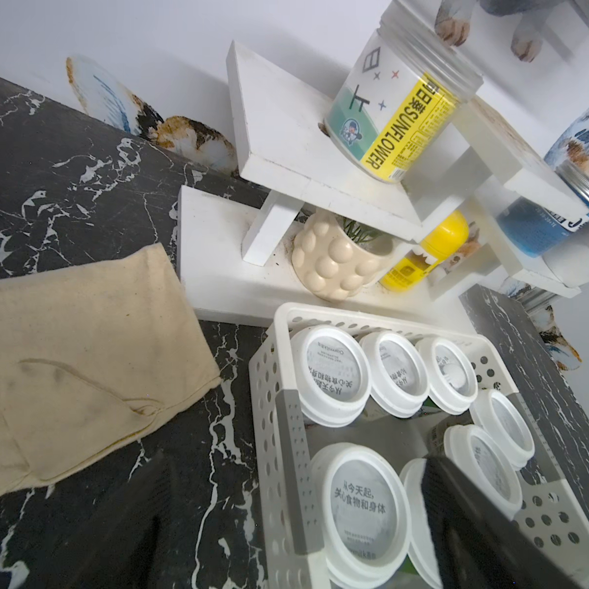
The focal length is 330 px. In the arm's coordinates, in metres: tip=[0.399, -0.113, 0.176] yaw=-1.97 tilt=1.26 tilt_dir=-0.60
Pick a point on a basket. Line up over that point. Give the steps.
Basket: at (552, 522)
Where the gripper would land: (164, 544)
Error right in the picture ≈ 0.363 m
Error up in the picture ≈ 0.032 m
Picture right, in the arm's axes = (cos(yaw), sin(yaw)) = (cos(-1.97), sin(-1.97)) = (-0.389, -0.921)
Picture up, in the arm's axes = (-sin(yaw), cos(yaw)) = (0.921, -0.389)
Move = error right × picture right + error up × picture up = 0.363 × (-0.389, -0.921) + 0.032 × (0.921, -0.389) = (-0.112, -0.347) m
Target = tip + move = (0.399, -0.113) + (-0.112, -0.347) = (0.287, -0.460) m
Length of the move = √((-0.112)² + (-0.347)²) = 0.365 m
Lined up already (within 0.02 m)? 0.365 ≥ 0.02, so no
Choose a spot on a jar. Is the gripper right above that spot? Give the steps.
Jar: at (412, 80)
Where the gripper would land: (164, 544)
Error right in the picture ≈ 0.045 m
Error up in the picture ≈ 0.211 m
Picture right, in the arm's axes = (cos(yaw), sin(yaw)) = (cos(-1.97), sin(-1.97)) = (-0.389, -0.921)
Picture up, in the arm's axes = (-sin(yaw), cos(yaw)) = (0.921, -0.389)
Move = error right × picture right + error up × picture up = 0.045 × (-0.389, -0.921) + 0.211 × (0.921, -0.389) = (0.177, -0.124) m
Target = tip + move = (0.399, -0.113) + (0.177, -0.124) = (0.576, -0.237) m
Length of the move = √(0.177² + (-0.124)²) = 0.216 m
Lined up (within 0.02 m)? 0.216 ≥ 0.02, so no
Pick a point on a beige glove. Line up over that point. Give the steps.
Beige glove: at (3, 379)
Where the gripper would land: (164, 544)
Error right in the picture ≈ -0.112 m
Error up in the picture ≈ 0.066 m
Picture right, in the arm's axes = (cos(yaw), sin(yaw)) = (cos(-1.97), sin(-1.97)) = (-0.389, -0.921)
Picture up, in the arm's axes = (-sin(yaw), cos(yaw)) = (0.921, -0.389)
Move = error right × picture right + error up × picture up = -0.112 × (-0.389, -0.921) + 0.066 × (0.921, -0.389) = (0.104, 0.077) m
Target = tip + move = (0.399, -0.113) + (0.104, 0.077) = (0.503, -0.036) m
Length of the move = √(0.104² + 0.077²) = 0.129 m
Lined up already (within 0.02 m)? 0.129 ≥ 0.02, so no
